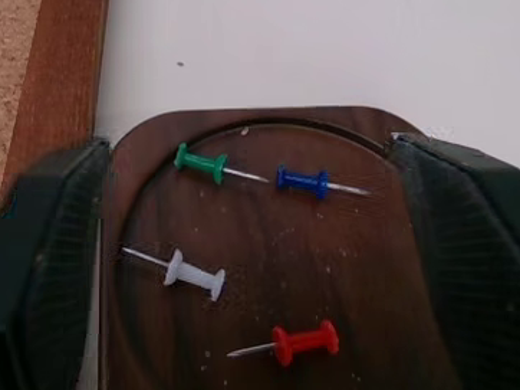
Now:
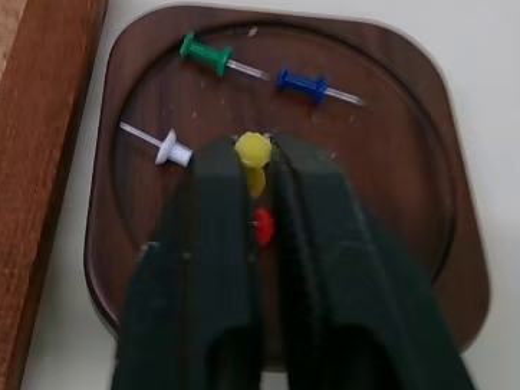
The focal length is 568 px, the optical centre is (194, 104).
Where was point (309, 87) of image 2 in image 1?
[310, 182]
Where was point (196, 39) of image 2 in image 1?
[189, 149]
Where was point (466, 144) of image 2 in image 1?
hidden
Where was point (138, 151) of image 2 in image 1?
[144, 272]
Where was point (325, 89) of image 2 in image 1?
[326, 184]
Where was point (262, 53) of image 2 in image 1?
[257, 152]
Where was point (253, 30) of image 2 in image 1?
[245, 130]
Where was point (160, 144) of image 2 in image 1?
[166, 265]
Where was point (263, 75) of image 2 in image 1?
[261, 178]
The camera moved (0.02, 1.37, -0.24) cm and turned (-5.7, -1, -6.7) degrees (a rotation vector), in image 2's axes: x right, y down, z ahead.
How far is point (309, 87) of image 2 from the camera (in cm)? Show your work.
Same point in image 1: (310, 182)
Lens distortion: small
Without the rotation = (310, 182) rotated by (5.7, 1, 6.7) degrees = (313, 139)
Shift in y = 139 - 87 = 52 px
Pixels from centre = 139 - 104 = 35 px
Depth = (focal length · move down - pixels from centre · move ahead) / shift = (568 · 1.37 - 35 · (-0.24)) / 52 = (778.16 - (-8.4)) / 52 = 786.56 / 52 = 15.1 cm
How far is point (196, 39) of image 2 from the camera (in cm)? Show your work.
Same point in image 1: (189, 149)
Lens distortion: small
Without the rotation = (189, 149) rotated by (5.7, 1, 6.7) degrees = (197, 92)
Shift in y = 92 - 39 = 53 px
Pixels from centre = 92 - 104 = -12 px
Depth = (focal length · move down - pixels from centre · move ahead) / shift = (568 · 1.37 - (-12) · (-0.24)) / 53 = (778.16 - 2.88) / 53 = 775.28 / 53 = 14.6 cm
